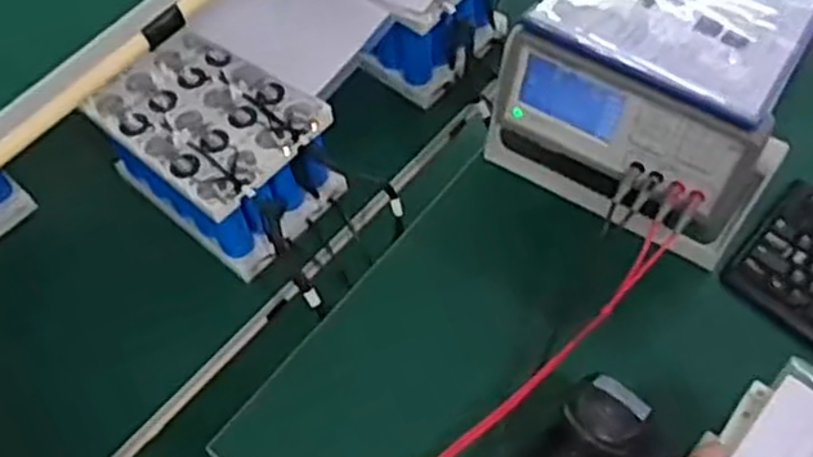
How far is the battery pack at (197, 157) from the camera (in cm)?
98.1
